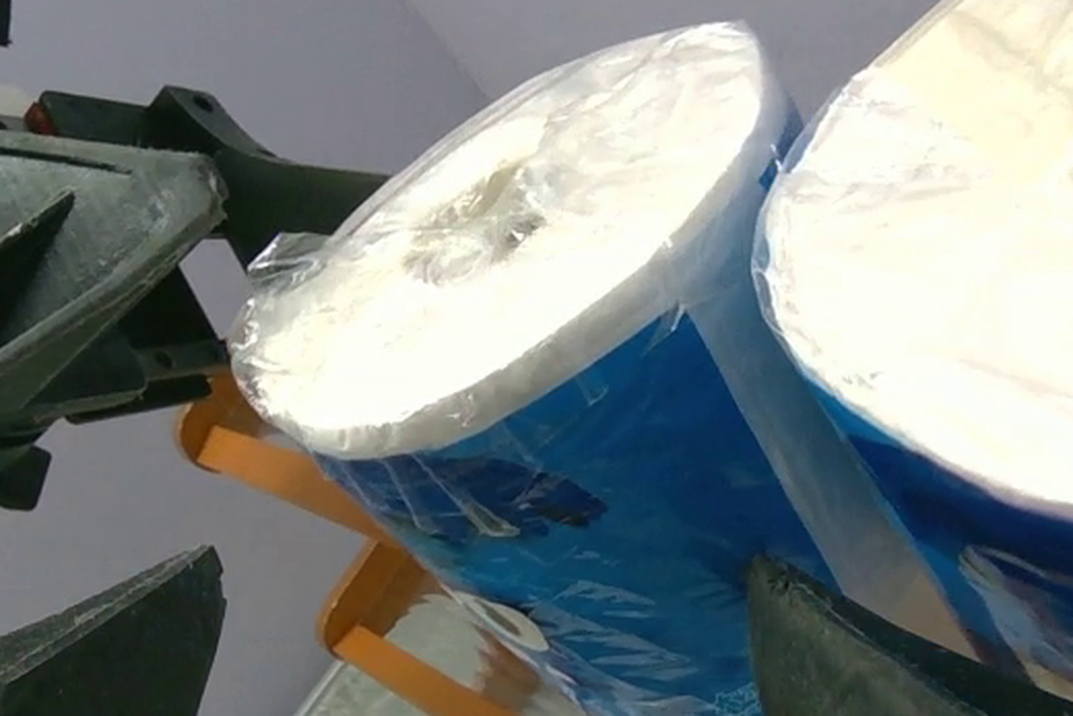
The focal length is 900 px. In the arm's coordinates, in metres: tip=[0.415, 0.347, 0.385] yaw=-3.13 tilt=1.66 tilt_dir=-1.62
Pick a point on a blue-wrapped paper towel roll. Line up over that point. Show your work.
Blue-wrapped paper towel roll: at (473, 355)
Going straight down, the gripper lands at: (477, 572)
Gap right in the image ≈ 0.022 m
Gap up in the image ≈ 0.009 m
Image right, in the arm's axes = (cos(yaw), sin(yaw)) = (cos(-3.13), sin(-3.13)) = (-1.000, -0.012)
Image up, in the arm's axes = (-sin(yaw), cos(yaw)) = (0.012, -1.000)
Move = gap right × image right + gap up × image up = 0.022 × (-1.000, -0.012) + 0.009 × (0.012, -1.000) = (-0.022, -0.009) m
New position = tip + move = (0.415, 0.347) + (-0.022, -0.009) = (0.393, 0.338) m
Length of the move = √((-0.022)² + (-0.009)²) = 0.024 m
Lined up to begin with (within 0.02 m)? 0.024 ≥ 0.02, so no
